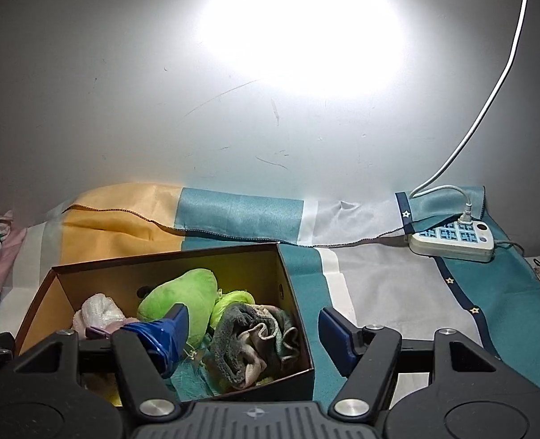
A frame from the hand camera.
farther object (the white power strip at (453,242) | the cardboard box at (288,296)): The white power strip.
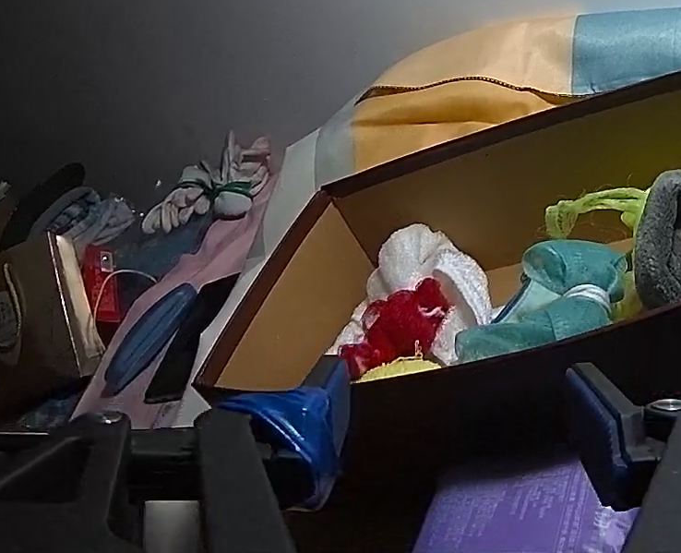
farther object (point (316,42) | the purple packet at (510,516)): Point (316,42).
